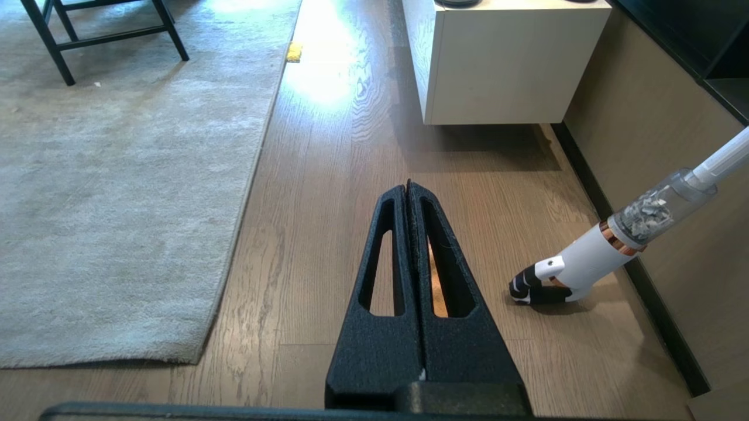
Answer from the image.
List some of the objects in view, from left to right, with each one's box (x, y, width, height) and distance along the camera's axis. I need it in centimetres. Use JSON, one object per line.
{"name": "gray rug", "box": [0, 0, 300, 367], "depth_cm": 101.5}
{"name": "yellow sponge", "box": [286, 42, 16, 21], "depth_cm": 149.7}
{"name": "white cabinet", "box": [402, 0, 209, 125], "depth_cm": 89.3}
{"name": "white handheld vacuum cleaner", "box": [509, 127, 240, 177], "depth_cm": 70.8}
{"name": "black shelf", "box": [608, 0, 141, 125], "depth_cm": 65.8}

